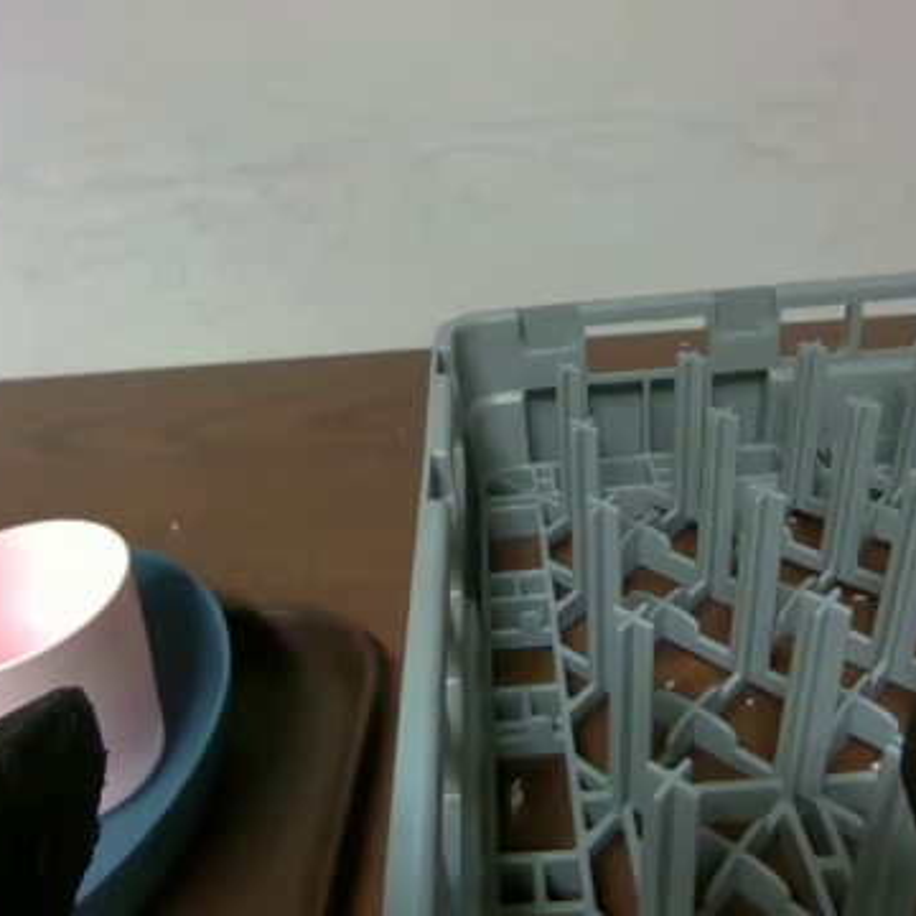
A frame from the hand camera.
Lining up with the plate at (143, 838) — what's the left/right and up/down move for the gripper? 95 millimetres left, then 120 millimetres down
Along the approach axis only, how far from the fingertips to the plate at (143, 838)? approximately 90 millimetres
